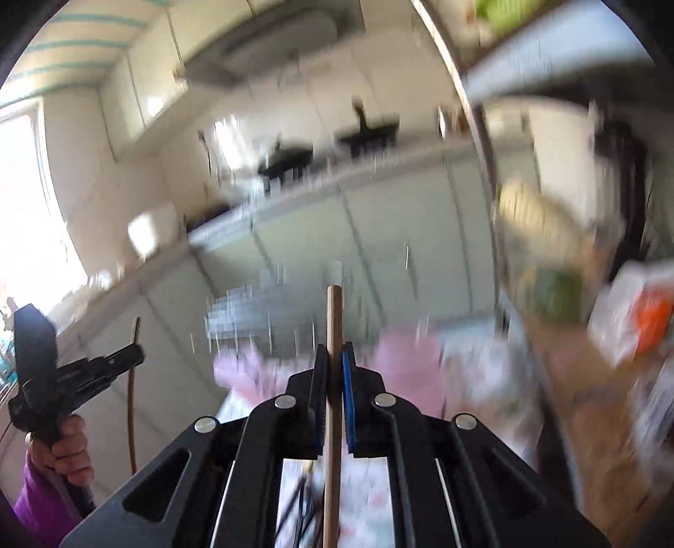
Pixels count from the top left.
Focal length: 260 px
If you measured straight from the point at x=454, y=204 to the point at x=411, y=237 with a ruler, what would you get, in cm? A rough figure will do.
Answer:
20 cm or so.
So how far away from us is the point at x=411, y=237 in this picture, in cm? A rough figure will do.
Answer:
It's roughly 91 cm from the lens.
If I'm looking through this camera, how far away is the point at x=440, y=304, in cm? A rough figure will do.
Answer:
Maybe 103 cm.
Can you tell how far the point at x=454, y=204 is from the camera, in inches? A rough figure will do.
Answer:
32 in, roughly.
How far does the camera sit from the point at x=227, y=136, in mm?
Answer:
About 1328 mm.
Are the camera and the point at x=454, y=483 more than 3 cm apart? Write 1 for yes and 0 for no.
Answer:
1
